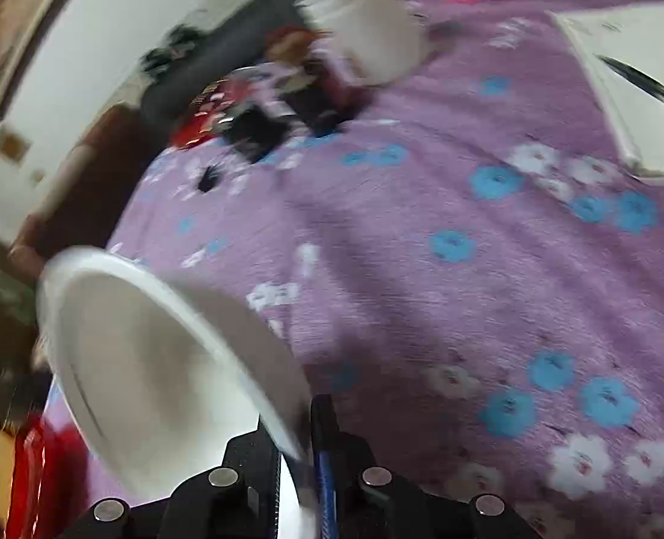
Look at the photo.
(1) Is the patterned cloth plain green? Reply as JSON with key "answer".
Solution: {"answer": "no"}
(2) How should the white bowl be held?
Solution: Grip it firmly by the rim without squeezing too hard, and keep it steady.
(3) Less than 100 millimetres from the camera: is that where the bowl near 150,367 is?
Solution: no
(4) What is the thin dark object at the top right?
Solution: A black pen
